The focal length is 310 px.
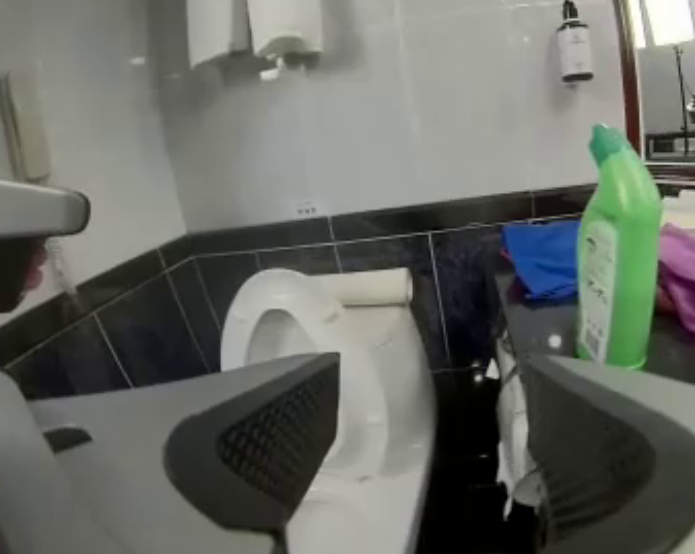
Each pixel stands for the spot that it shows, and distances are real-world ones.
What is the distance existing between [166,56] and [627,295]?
108.1 centimetres

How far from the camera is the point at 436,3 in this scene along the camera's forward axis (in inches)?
17.93

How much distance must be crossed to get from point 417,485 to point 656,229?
25.65 inches

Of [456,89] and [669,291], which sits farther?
[456,89]

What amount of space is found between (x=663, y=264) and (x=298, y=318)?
57.1 centimetres

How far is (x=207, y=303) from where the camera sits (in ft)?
3.216

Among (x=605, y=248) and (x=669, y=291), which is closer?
(x=605, y=248)

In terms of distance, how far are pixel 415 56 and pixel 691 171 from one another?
63.0cm

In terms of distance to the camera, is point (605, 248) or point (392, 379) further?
point (392, 379)

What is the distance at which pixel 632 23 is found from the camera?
12.27 inches

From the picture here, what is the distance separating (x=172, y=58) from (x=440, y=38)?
2.346ft

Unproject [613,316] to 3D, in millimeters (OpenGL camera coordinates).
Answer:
(205, -43, -195)

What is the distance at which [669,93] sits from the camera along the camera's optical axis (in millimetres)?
340

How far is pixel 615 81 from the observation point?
0.394 meters

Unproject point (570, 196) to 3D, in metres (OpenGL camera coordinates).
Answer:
(0.472, 0.156, -0.538)

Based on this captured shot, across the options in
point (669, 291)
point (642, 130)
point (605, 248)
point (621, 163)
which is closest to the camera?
point (621, 163)

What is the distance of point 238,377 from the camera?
8.2 cm

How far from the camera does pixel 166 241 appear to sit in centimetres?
84.1

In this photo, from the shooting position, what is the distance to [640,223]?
0.494ft

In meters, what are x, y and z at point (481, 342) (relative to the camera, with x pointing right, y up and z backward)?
(0.334, -0.182, -0.766)

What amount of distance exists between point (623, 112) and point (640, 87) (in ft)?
0.214

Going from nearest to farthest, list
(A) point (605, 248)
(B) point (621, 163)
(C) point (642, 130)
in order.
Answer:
(B) point (621, 163) → (A) point (605, 248) → (C) point (642, 130)

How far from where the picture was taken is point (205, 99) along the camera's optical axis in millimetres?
716
